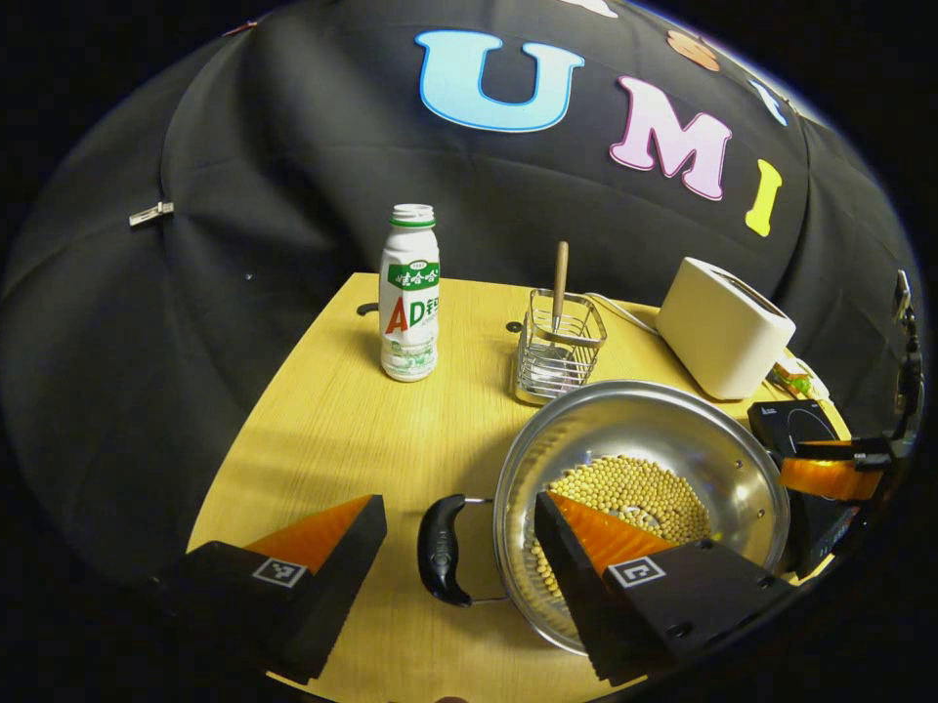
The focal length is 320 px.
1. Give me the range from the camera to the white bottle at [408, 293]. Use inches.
10.4 inches.
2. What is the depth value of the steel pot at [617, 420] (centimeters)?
The camera is 26.4 centimeters from the steel pot at [617, 420].
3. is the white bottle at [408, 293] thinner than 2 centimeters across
No
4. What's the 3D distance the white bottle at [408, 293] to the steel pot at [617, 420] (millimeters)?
It's about 227 millimeters.
